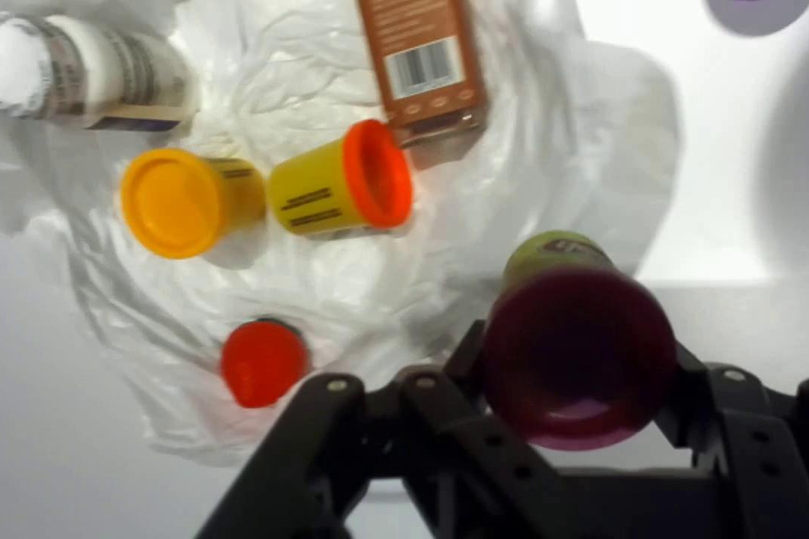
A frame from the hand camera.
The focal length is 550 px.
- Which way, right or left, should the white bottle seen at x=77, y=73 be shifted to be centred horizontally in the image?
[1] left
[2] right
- [2]
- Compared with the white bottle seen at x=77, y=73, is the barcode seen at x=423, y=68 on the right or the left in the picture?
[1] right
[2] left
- [1]
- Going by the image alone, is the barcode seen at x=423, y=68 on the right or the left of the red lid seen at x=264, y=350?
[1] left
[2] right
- [2]
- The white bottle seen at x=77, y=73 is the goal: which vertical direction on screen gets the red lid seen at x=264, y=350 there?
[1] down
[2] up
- [2]
